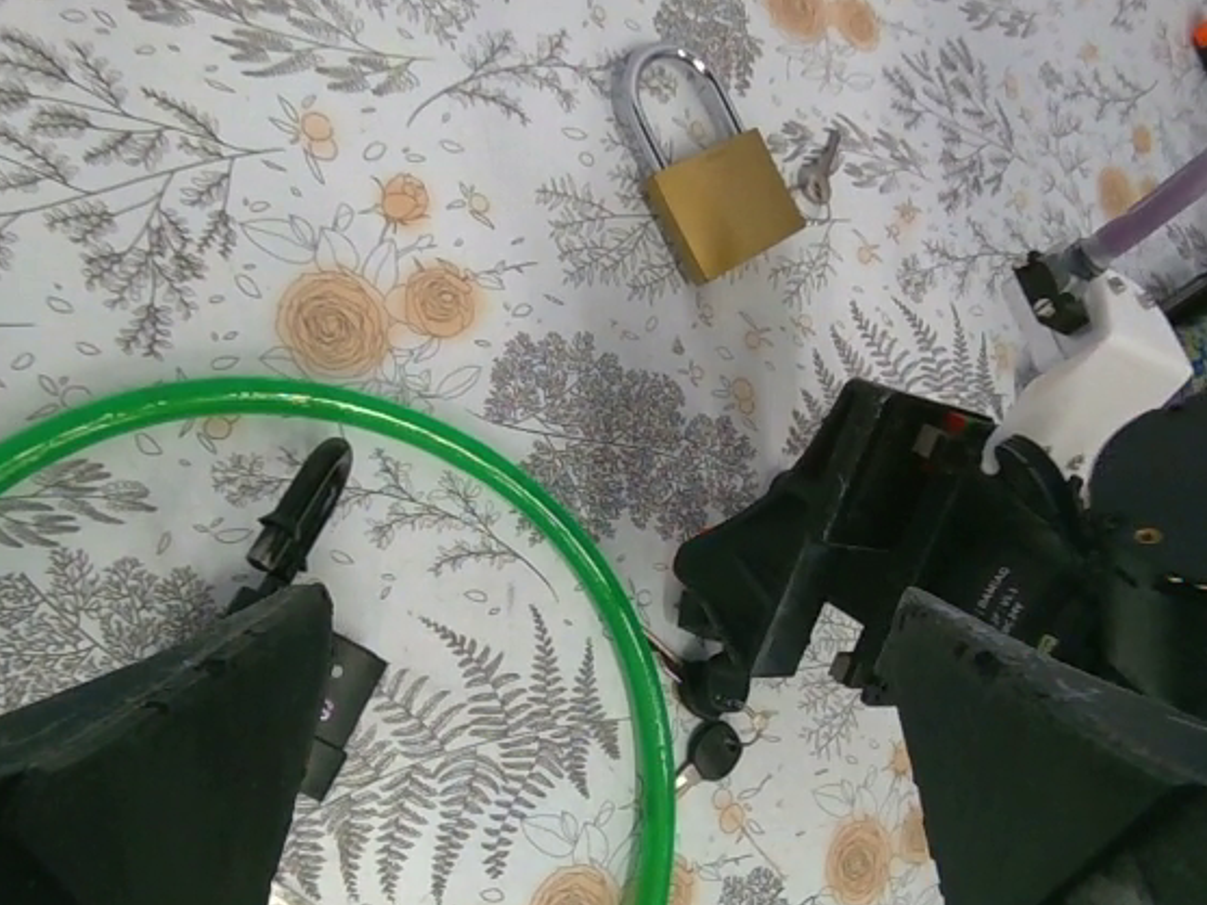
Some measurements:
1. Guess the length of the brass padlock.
10.1 centimeters.
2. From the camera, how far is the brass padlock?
39.8 centimeters.
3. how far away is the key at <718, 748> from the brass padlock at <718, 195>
23.4 centimeters.
